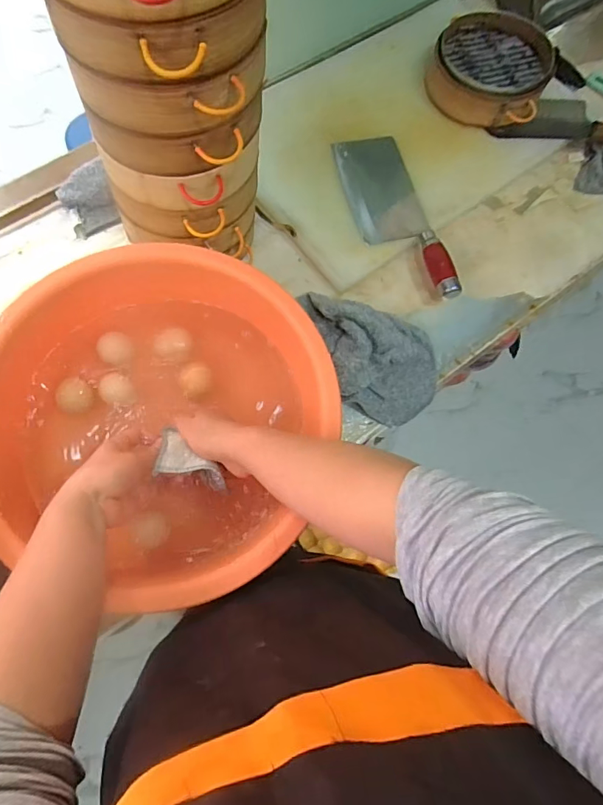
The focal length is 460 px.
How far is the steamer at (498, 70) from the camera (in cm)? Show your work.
Edge pixels: (424, 72), (554, 72)
Real span ≈ 20.0 cm
Apparent span = 554 − 424 = 130 px
Depth = focal length × real span ÷ apparent span = 460 × 20.0 ÷ 130 = 70.8 cm
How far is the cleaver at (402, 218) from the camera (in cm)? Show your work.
Edge pixels: (366, 138), (443, 298)
Real span ≈ 25.6 cm
Apparent span = √((443 − 366)² + (298 − 138)²) = 178 px
Depth = focal length × real span ÷ apparent span = 460 × 25.6 ÷ 178 = 66.2 cm
